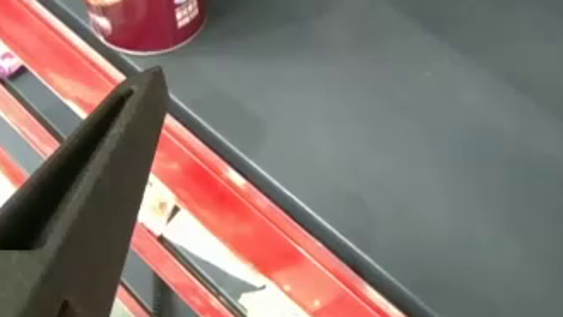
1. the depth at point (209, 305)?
Approx. 68.1 cm
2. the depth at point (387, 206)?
Approx. 26.0 cm
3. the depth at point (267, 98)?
Approx. 29.2 cm
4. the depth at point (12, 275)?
Approx. 7.7 cm
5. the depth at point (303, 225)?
Approx. 25.6 cm
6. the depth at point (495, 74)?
Approx. 30.2 cm
